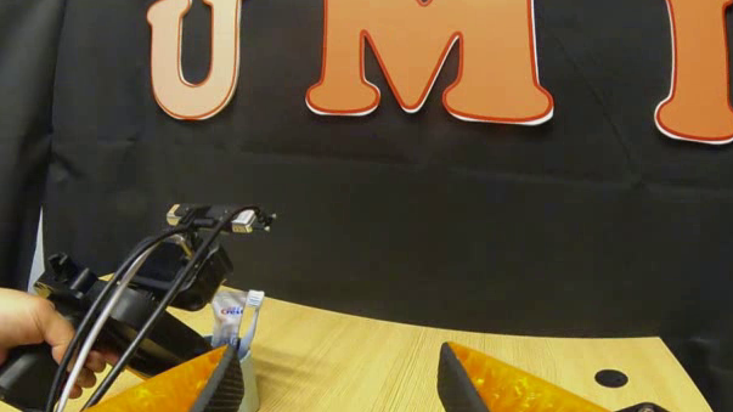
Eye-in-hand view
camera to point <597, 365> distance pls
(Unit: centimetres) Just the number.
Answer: 44.6
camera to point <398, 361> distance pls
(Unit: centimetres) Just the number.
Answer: 49.9
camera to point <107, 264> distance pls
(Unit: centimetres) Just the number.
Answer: 76.1
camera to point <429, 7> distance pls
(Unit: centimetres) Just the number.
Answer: 46.1
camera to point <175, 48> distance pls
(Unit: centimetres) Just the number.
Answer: 63.0
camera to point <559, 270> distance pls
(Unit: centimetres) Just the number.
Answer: 51.0
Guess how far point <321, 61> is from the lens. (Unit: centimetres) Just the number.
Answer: 54.5
